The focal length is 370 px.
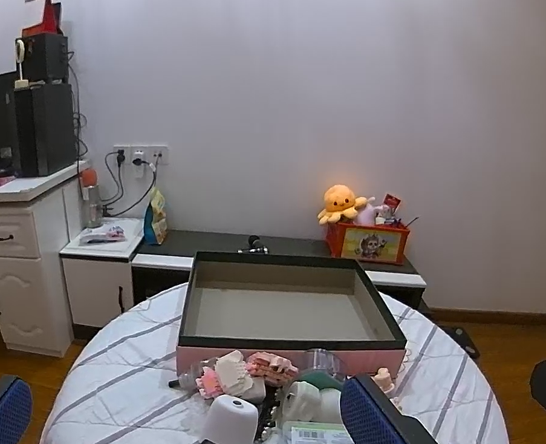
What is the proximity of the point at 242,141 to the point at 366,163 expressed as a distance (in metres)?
0.55

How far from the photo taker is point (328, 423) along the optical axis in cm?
32.1

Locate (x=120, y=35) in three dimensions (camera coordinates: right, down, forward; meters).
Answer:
(-0.597, -0.825, 1.370)

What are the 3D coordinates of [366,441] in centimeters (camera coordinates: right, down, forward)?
(3.0, 6.0, 9.1)

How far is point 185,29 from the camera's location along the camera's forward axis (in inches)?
54.77

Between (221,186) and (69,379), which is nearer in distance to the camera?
(69,379)

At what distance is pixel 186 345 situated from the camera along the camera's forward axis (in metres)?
0.39

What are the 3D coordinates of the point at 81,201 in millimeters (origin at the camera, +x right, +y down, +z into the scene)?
(-808, -106, 1449)

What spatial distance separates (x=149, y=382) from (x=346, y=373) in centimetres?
23.5

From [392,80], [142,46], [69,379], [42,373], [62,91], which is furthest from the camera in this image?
[392,80]

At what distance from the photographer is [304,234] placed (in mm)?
1700

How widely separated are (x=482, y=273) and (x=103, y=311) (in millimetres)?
1916

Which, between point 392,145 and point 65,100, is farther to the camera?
point 392,145

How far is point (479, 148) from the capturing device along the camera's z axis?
1614 mm

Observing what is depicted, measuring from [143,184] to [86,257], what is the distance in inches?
17.34

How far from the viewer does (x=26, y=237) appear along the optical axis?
1.08 metres

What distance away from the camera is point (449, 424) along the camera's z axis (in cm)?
35.7

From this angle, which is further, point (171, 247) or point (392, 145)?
point (392, 145)

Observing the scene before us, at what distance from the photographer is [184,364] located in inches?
15.41

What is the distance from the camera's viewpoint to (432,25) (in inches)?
56.38

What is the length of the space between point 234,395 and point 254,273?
295 mm

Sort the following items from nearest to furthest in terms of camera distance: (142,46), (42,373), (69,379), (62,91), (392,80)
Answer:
(69,379) → (42,373) → (62,91) → (142,46) → (392,80)

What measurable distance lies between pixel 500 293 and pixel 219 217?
166.0 centimetres
